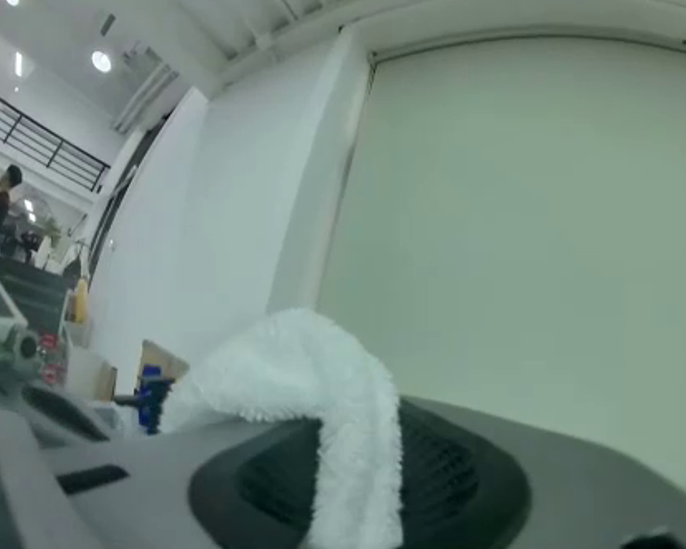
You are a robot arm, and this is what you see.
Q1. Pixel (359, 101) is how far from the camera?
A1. About 0.946 meters

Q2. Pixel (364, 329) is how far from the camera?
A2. About 0.639 meters

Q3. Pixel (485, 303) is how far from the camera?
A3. About 0.537 meters

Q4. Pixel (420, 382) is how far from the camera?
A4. About 0.543 meters

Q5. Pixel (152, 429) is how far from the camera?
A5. About 0.505 meters

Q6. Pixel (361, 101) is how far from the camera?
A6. About 0.955 meters

